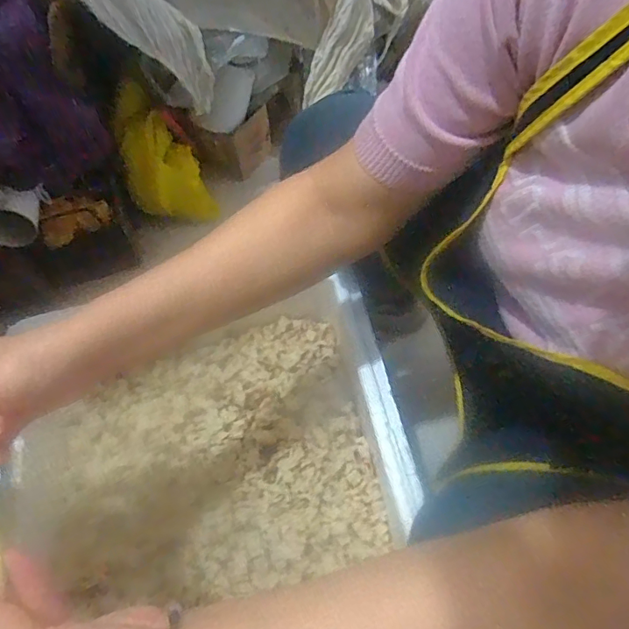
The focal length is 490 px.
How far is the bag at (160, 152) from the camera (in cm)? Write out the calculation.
Endpoints: (127, 77), (191, 222)
Real size ≈ 29.7 cm
Apparent size = √((191 − 127)² + (222 − 77)²) = 158 px
Distance = focal length × real size ÷ apparent size = 490 × 29.7 ÷ 158 = 92.1 cm
